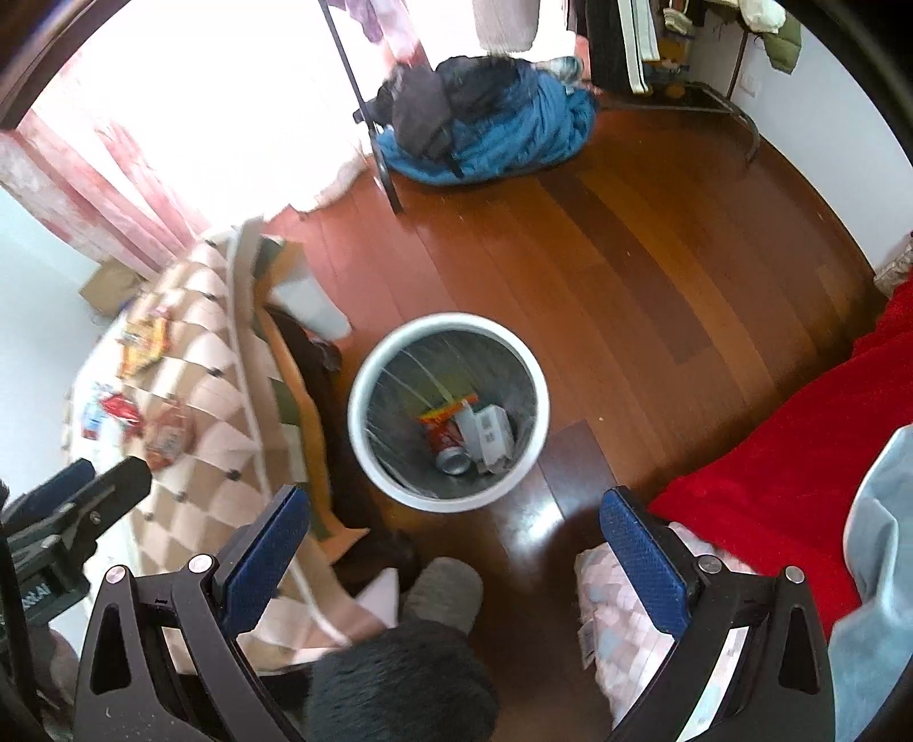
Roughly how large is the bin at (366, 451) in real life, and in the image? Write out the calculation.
Physical size ≈ 25.4 cm
Opposite edges: (347, 413), (549, 413)
Size in the image = 549 − 347 = 202 px
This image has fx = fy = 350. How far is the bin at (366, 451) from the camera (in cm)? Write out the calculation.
Distance = focal length × physical size ÷ size in the image = 350 × 25.4 ÷ 202 = 44.0 cm
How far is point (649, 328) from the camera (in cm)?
67.5
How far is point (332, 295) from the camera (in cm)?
83.8
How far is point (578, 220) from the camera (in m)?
0.78
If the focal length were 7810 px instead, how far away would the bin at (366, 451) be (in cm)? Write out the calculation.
Distance = focal length × physical size ÷ size in the image = 7810 × 25.4 ÷ 202 = 982.0 cm
